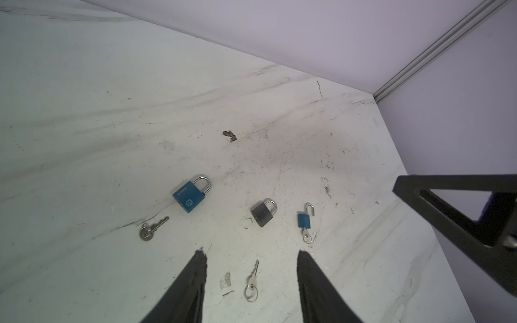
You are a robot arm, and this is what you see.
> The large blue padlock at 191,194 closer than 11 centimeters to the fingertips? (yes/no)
No.
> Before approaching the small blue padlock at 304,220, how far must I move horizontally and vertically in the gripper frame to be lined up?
Go 4.0 inches right and 6.8 inches down.
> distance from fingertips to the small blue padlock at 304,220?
11.4 inches, roughly.
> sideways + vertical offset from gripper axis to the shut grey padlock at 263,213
You'd move 0.8 inches right and 5.6 inches down.
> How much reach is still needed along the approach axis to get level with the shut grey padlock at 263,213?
Roughly 7.6 inches ahead of the tips.
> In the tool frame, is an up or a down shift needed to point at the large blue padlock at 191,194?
Go down.
